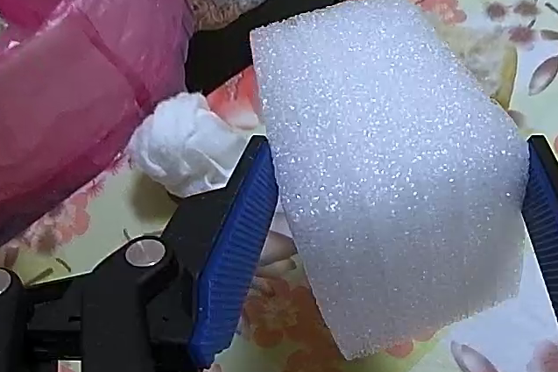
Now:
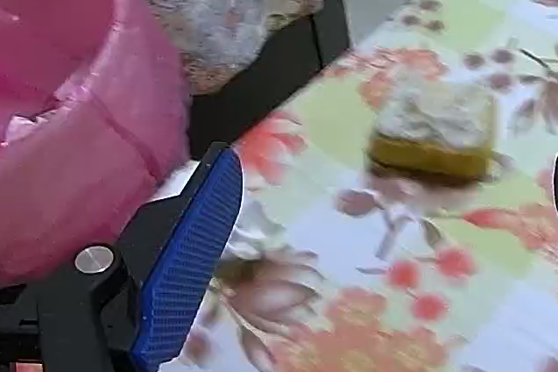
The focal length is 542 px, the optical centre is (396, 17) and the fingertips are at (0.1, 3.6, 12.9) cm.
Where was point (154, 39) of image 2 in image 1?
out of view
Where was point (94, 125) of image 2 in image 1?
[79, 47]
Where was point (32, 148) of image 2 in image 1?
[11, 68]
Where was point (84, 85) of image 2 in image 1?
[74, 3]
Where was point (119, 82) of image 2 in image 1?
[111, 2]
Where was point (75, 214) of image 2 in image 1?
[55, 141]
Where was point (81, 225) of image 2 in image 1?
[61, 153]
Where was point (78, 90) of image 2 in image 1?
[67, 9]
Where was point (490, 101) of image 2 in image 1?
[510, 53]
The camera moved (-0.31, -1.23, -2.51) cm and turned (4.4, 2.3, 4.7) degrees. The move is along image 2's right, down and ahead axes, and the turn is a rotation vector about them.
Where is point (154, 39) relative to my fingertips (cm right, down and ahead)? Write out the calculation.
Match in image 1: out of view, so can't triangulate
Depth ≈ 33.9 cm
Right of the camera ≈ -16.3 cm
Down from the camera ≈ 1.5 cm
Offset = (right, down, depth) − fingertips = (-16.3, 1.5, 33.9) − (0.1, 3.6, 12.9) = (-16.4, -2.1, 21.0) cm
Between the fingers? no
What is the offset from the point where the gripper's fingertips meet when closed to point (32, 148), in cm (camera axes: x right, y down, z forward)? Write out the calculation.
Match in image 1: (11, 68)
Lens distortion: large, but it has little effect on this depth
Corrected for the turn = (11, 68) rotated by (-4.4, -2.3, -4.7) degrees = (-20, 146)
Shift in x = -20 − 32 = -52 px
Pixels from centre = -20 − 396 = -416 px
Depth = (focal length × move right − pixels from centre × move ahead) / shift = (542 × (-0.31) − (-416) × (-2.51)) / (-52) = (-168.02 − 1044.16) / (-52) = -1212.18 / (-52) = 23.3 cm
Right of the camera ≈ -19.2 cm
Down from the camera ≈ 6.9 cm
Offset = (right, down, depth) − fingertips = (-19.2, 6.9, 23.3) − (0.1, 3.6, 12.9) = (-19.3, 3.3, 10.4) cm
Between the fingers? no
